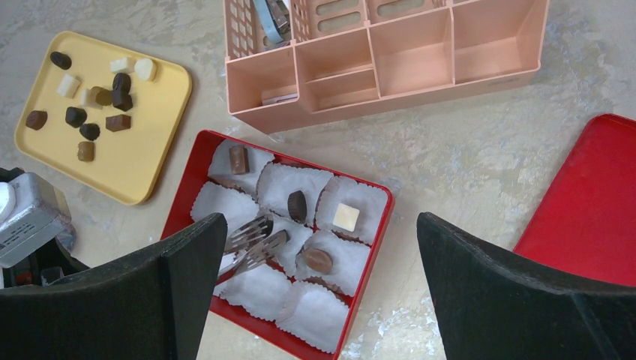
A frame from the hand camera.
**Question:** Looking at the image, does the yellow tray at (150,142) sit to the right of the end effector?
**Answer:** No.

**Question:** Project the fingertip-to-box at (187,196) vector onto the approach axis: how long is it (cm)?
**Answer:** Roughly 17 centimetres.

**Question:** From the wrist camera view, how far is the cream square from the fingertips (cm)?
**Answer:** Roughly 23 centimetres.

